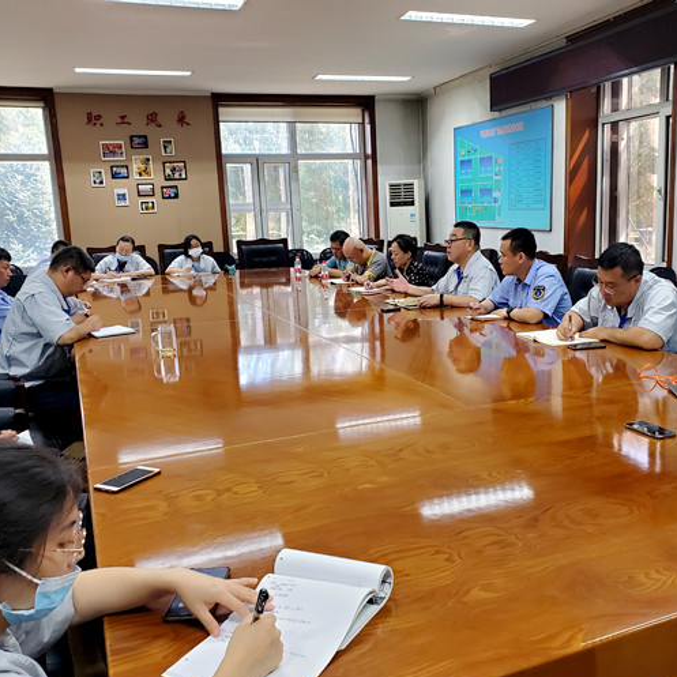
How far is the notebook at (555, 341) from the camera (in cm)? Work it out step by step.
Opposite edges: (518, 333), (604, 345)
True span parallel to the image plane ≈ 43.7 cm
Apparent span = √((604 − 518)² + (345 − 333)²) = 87 px
Focal length ≈ 720 px
Depth = focal length × true span / apparent span = 720 × 43.7 / 87 = 361.7 cm
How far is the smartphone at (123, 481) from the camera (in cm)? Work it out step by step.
Opposite edges: (101, 492), (157, 467)
True span parallel to the image plane ≈ 16.8 cm
Apparent span = √((157 − 101)² + (492 − 467)²) = 61 px
Depth = focal length × true span / apparent span = 720 × 16.8 / 61 = 198.3 cm
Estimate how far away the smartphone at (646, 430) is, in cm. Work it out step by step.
Opposite edges: (626, 422), (671, 438)
True span parallel to the image plane ≈ 14.5 cm
Apparent span = √((671 − 626)² + (438 − 422)²) = 48 px
Depth = focal length × true span / apparent span = 720 × 14.5 / 48 = 217.5 cm
